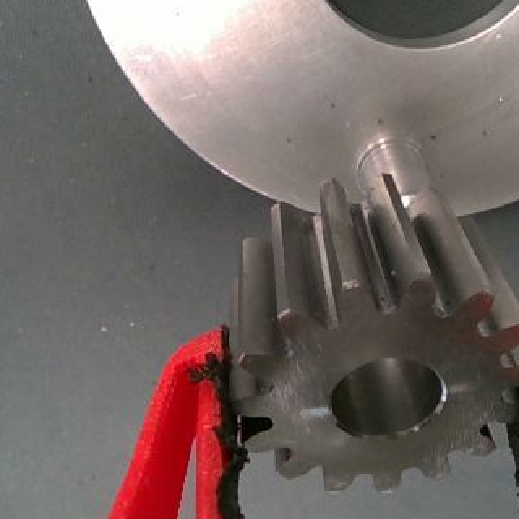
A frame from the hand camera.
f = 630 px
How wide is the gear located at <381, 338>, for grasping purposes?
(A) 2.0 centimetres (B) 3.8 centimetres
(B)
